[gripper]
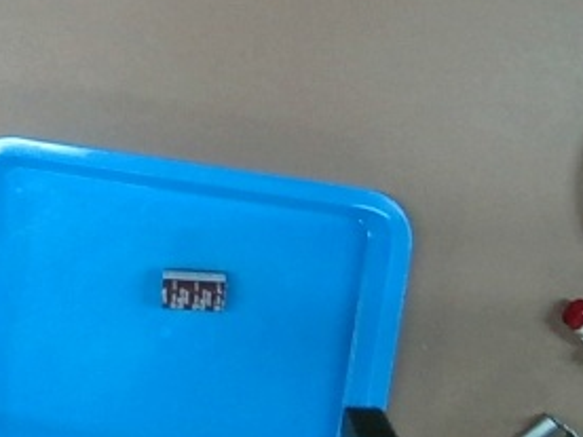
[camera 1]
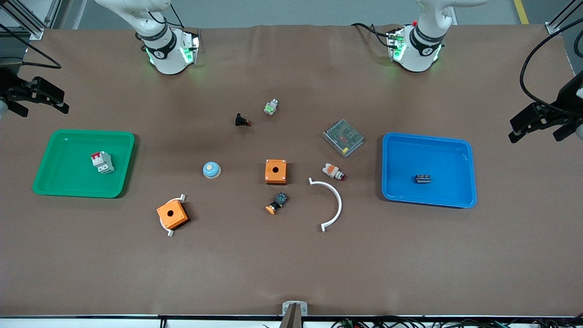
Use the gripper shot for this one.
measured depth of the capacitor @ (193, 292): 61.1 cm
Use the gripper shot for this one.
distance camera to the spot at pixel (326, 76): 63.6 cm
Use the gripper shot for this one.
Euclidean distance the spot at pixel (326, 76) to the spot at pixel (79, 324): 26.9 cm
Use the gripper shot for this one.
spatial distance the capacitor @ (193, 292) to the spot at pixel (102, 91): 16.7 cm
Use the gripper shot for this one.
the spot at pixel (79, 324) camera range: 62.3 cm
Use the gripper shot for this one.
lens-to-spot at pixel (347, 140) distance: 64.3 cm
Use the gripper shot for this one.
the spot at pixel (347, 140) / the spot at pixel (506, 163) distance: 12.3 cm
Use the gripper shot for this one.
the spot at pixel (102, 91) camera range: 61.0 cm
